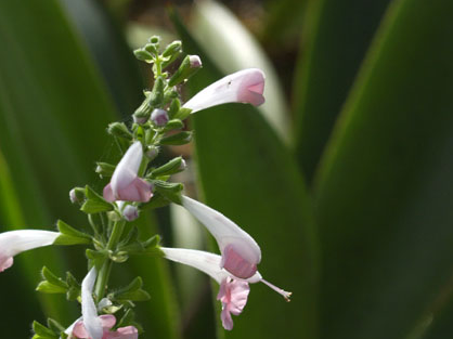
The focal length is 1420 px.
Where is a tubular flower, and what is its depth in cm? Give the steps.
Pixel: (225, 282)
Edges: (163, 247), (287, 299)
Apparent span = √((287 − 163)² + (299 − 247)²) = 134 px
Physical span ≈ 3.0 cm
Depth = focal length × physical span ÷ apparent span = 1420 × 3.0 ÷ 134 = 31.8 cm
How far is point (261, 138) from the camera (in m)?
0.444
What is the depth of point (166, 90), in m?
0.306
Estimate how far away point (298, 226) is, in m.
0.461
